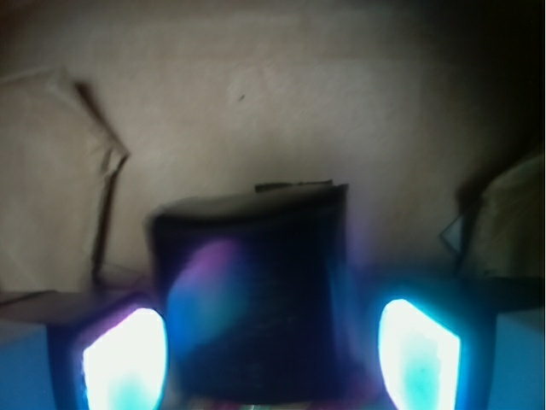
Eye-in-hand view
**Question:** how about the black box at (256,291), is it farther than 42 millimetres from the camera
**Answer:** yes

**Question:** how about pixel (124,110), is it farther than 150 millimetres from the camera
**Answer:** no

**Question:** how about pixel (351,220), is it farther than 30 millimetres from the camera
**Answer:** yes

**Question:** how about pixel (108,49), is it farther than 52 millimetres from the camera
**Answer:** yes

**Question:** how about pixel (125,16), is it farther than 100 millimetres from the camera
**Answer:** no

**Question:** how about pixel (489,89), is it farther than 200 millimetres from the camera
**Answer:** no

